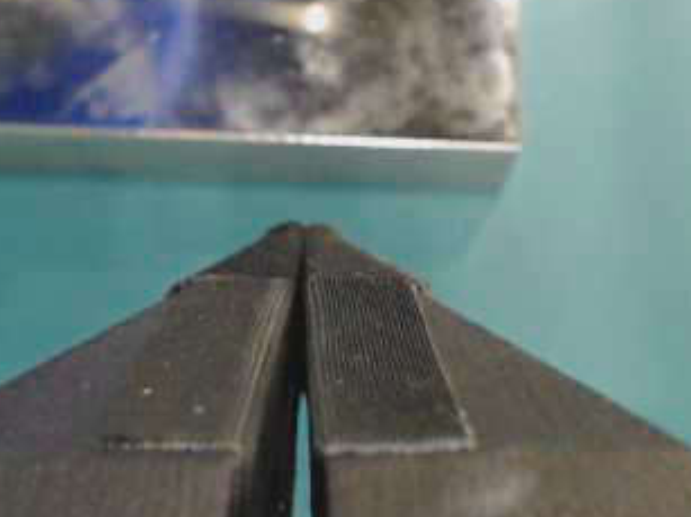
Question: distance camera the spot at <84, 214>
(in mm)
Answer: 291 mm.

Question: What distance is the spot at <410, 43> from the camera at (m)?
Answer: 0.285 m.

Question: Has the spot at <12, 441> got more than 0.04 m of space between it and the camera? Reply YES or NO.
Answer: YES.

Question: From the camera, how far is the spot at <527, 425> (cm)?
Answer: 9.1 cm.

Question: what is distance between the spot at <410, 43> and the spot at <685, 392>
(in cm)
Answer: 8.8 cm.

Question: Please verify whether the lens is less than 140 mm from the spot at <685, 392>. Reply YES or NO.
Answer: NO.

